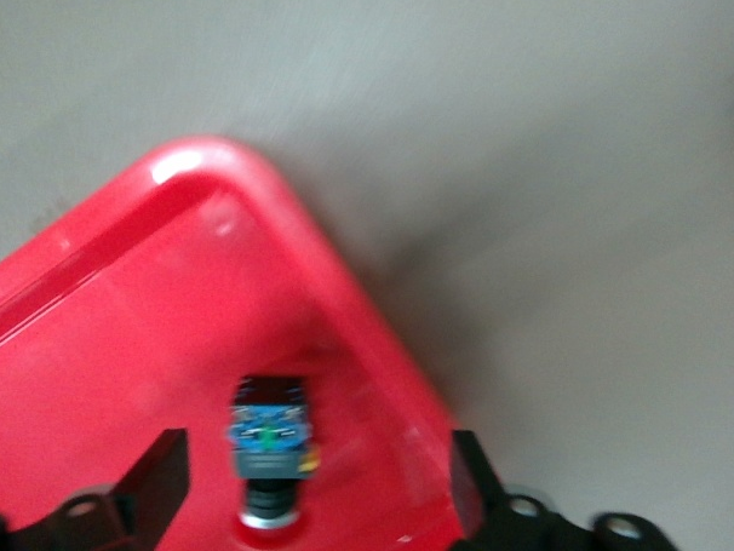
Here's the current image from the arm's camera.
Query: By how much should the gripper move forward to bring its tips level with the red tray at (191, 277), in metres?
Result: Approximately 0.060 metres
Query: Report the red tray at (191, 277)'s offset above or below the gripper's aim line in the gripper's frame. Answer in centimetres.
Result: Up by 5.1 centimetres
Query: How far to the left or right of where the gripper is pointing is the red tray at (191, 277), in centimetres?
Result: Left by 6.4 centimetres
